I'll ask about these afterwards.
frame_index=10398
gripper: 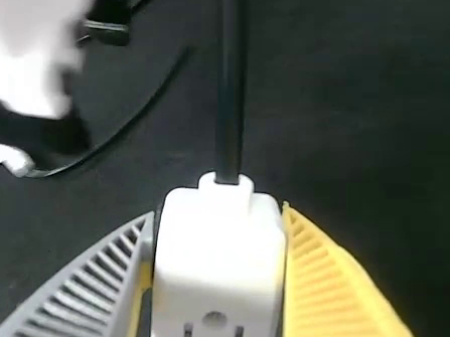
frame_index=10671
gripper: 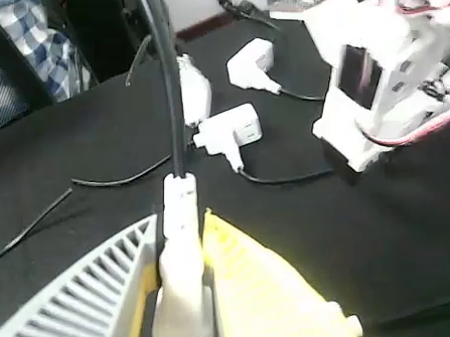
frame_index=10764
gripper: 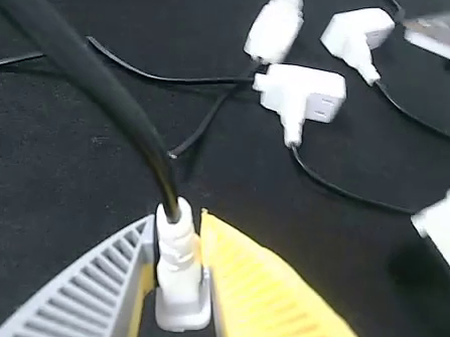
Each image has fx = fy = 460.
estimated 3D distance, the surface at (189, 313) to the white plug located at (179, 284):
11 millimeters.
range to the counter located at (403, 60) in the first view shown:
214 millimeters.
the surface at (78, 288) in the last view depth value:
95 millimeters.
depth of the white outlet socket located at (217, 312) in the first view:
112 millimeters.
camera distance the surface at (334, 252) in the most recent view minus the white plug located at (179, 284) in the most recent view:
143 millimeters.
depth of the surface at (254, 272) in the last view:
106 millimeters.
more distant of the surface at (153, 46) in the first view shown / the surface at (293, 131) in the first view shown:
The surface at (153, 46) in the first view shown.
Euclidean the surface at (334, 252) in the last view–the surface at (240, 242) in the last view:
160 millimeters.
